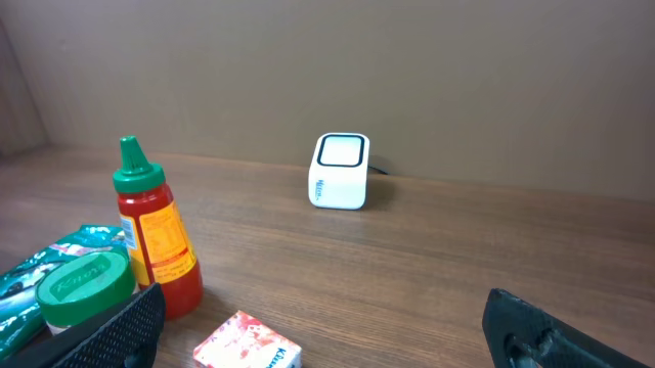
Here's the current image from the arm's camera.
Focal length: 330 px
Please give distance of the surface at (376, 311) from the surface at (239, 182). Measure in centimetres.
Approximately 38.7 centimetres.
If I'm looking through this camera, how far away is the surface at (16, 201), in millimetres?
Around 584 millimetres.
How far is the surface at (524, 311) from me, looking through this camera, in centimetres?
Roughly 7.7 centimetres.
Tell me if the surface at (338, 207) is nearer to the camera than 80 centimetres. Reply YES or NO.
YES.
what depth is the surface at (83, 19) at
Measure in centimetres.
Around 70.7 centimetres.
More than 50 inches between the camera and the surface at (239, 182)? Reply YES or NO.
NO.
